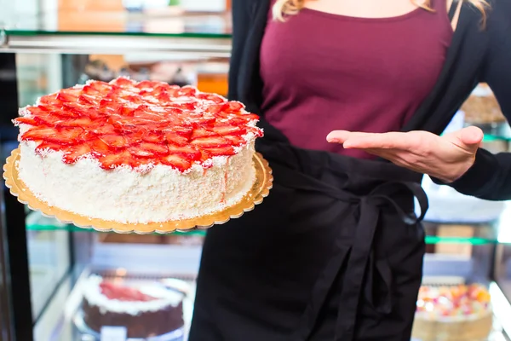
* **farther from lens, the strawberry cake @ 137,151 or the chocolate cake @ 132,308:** The chocolate cake
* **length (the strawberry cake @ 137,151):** 30 cm
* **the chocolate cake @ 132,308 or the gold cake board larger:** The gold cake board
